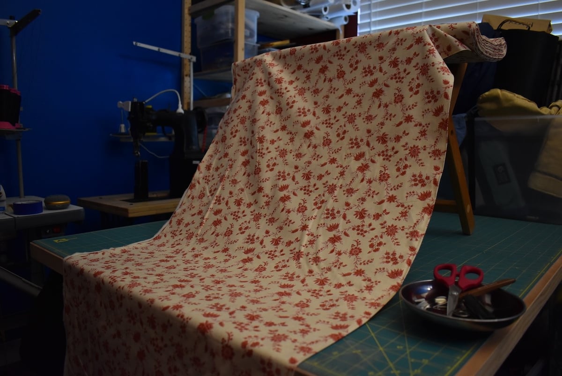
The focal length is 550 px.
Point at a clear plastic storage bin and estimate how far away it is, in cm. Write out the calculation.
Location: (224, 26)
Opposite edges: (195, 31), (256, 22)
Size in the image = √((256 - 195)² + (31 - 22)²) = 62 px
True size ≈ 26.2 cm
Depth = focal length × true size / size in the image = 550 × 26.2 / 62 = 232.4 cm
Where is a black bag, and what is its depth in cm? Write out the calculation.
Location: (526, 62)
Opposite edges: (523, 22), (528, 99)
Size in the image = √((528 - 523)² + (99 - 22)²) = 77 px
True size ≈ 23.9 cm
Depth = focal length × true size / size in the image = 550 × 23.9 / 77 = 170.7 cm
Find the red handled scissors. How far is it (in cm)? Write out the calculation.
Location: (457, 282)
Opposite edges: (447, 297), (475, 266)
Size in the image = √((475 - 447)² + (297 - 266)²) = 42 px
True size ≈ 7.2 cm
Depth = focal length × true size / size in the image = 550 × 7.2 / 42 = 94.3 cm
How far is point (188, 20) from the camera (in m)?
2.442
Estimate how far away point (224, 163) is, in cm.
147.1
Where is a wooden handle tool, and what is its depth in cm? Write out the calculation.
Location: (487, 288)
Opposite edges: (458, 297), (514, 280)
Size in the image = √((514 - 458)² + (297 - 280)²) = 59 px
True size ≈ 9.7 cm
Depth = focal length × true size / size in the image = 550 × 9.7 / 59 = 90.4 cm
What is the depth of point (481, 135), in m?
1.668
